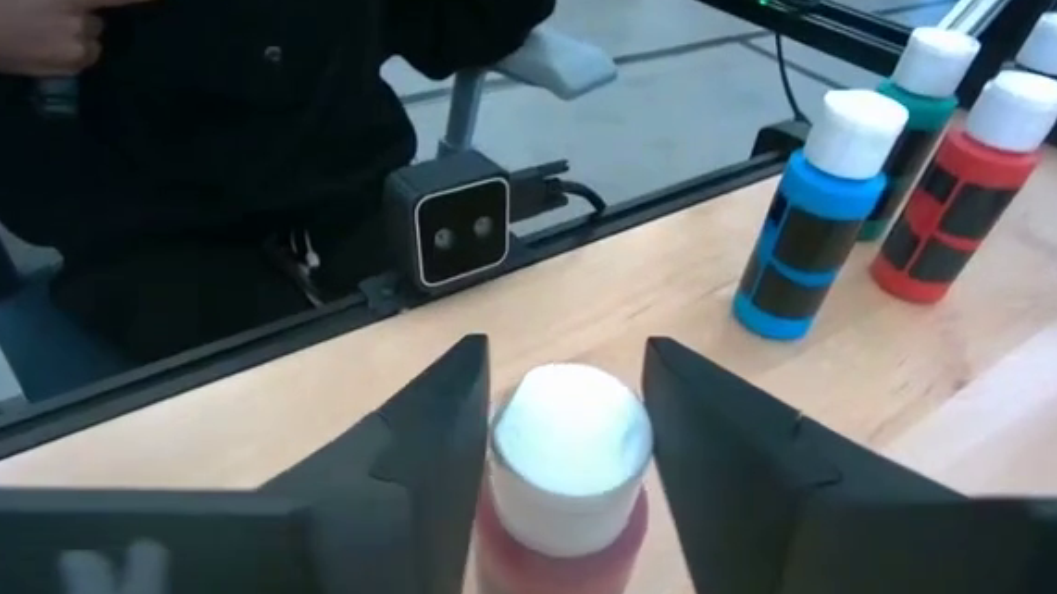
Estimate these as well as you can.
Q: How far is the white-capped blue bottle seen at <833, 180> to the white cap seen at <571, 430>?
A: 165 mm.
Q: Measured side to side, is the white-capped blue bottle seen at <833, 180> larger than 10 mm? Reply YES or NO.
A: YES.
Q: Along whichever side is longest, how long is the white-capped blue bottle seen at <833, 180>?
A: 101 mm.
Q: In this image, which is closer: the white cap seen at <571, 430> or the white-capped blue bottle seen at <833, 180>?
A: The white cap.
